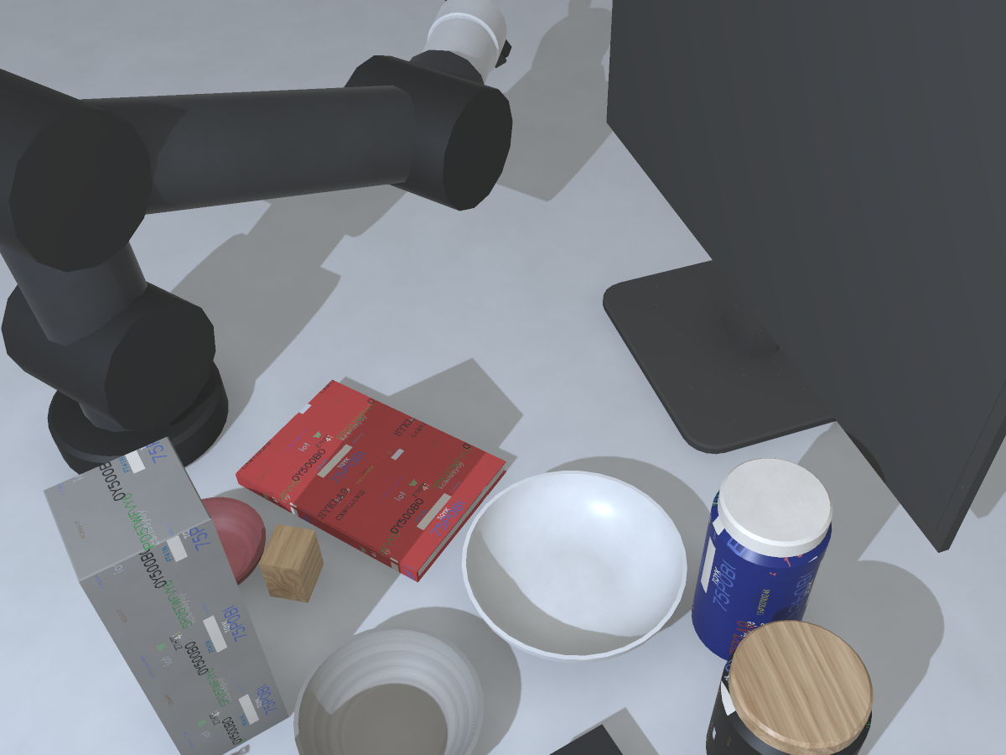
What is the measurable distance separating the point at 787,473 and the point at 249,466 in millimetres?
421

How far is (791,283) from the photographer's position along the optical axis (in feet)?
2.478

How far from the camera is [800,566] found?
0.596 m

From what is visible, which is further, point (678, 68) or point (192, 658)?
point (678, 68)

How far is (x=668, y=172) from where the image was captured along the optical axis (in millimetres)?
921

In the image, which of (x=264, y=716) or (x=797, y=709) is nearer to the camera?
(x=797, y=709)

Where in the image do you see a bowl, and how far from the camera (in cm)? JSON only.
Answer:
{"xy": [574, 566], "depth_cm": 73.9}

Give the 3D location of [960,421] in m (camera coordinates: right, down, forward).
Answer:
(0.275, 0.026, 0.603)

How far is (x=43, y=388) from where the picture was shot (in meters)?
0.890

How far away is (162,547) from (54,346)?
0.307 meters

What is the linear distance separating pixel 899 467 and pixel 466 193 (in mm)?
421

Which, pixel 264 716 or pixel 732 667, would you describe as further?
pixel 264 716

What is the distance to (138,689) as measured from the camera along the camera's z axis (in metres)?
0.684

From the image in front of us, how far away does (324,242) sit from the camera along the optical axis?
3.369 feet

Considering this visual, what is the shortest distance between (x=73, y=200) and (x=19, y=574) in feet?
0.977

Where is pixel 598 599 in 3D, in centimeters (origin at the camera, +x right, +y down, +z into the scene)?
(6.8, 15.9, 71.9)

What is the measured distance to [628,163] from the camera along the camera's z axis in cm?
111.3

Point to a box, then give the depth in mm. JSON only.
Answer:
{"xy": [168, 597], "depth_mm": 529}

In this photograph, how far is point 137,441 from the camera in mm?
796
